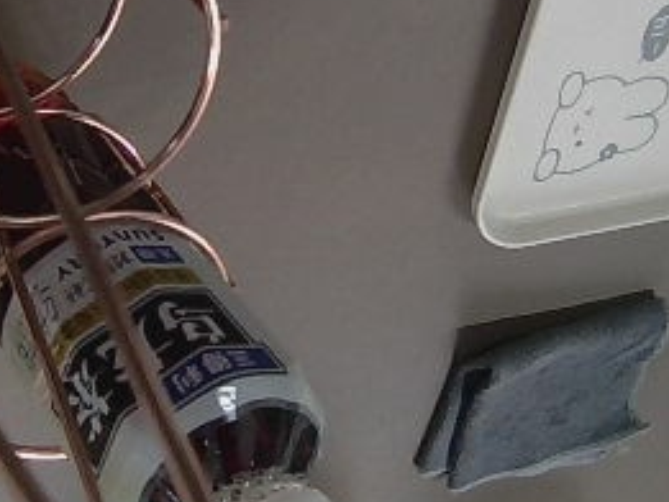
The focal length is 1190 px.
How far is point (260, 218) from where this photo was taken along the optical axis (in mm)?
506

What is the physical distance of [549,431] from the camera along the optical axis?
699mm

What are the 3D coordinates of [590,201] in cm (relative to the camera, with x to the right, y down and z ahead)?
(12.3, -2.4, 59.1)

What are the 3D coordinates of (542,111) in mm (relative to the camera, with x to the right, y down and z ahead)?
(91, -61, 534)

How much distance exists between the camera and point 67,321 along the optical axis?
307mm

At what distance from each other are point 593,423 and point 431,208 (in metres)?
0.236

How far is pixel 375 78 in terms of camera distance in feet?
1.580

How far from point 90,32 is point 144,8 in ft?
0.067

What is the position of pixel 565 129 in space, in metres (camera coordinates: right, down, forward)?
(0.103, -0.055, 0.548)

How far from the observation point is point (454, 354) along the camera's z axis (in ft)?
2.067

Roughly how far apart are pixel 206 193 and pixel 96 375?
0.204 meters

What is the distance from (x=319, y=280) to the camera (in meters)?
0.548

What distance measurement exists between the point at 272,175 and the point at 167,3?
0.099 metres

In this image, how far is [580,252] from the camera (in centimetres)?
61.6

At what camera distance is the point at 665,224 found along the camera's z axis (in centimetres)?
63.2

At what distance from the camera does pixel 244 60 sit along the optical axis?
0.448 meters
